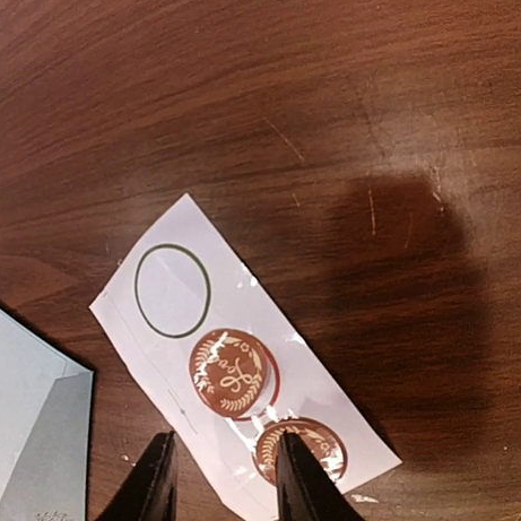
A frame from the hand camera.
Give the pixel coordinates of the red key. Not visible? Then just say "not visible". not visible
